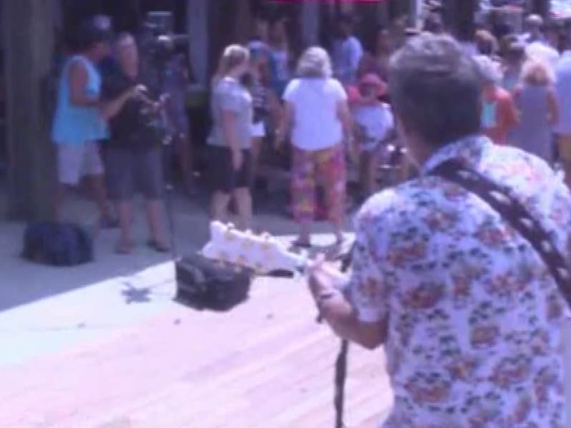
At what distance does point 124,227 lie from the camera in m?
9.37

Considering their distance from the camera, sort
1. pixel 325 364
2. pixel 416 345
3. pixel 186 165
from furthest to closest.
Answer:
pixel 186 165
pixel 325 364
pixel 416 345

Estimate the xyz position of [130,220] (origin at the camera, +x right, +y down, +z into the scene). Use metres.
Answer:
(-1.12, 0.05, 9.41)

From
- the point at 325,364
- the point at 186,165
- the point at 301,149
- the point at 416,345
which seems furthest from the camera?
the point at 186,165

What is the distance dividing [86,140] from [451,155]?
725cm

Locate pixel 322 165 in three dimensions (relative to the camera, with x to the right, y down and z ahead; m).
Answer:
(0.27, -0.35, 9.67)

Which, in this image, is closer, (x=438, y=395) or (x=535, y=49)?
(x=438, y=395)

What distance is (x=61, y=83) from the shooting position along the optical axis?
9.48 meters

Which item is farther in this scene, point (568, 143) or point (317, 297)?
point (568, 143)

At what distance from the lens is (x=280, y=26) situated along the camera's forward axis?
39.1 ft

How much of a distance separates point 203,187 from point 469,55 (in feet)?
30.6

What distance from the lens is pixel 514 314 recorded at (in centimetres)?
260

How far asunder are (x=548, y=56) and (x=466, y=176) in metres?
9.56

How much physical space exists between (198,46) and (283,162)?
163 centimetres

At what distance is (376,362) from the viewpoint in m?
7.19

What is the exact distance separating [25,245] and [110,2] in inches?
178

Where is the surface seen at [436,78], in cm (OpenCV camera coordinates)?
(30, -27, 265)

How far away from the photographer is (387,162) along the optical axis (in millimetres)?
10085

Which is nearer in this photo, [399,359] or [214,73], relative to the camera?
[399,359]

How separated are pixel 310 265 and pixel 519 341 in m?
0.51

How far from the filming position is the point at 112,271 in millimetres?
8966

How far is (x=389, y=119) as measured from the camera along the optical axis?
10790mm

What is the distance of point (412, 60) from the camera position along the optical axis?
2.66 m
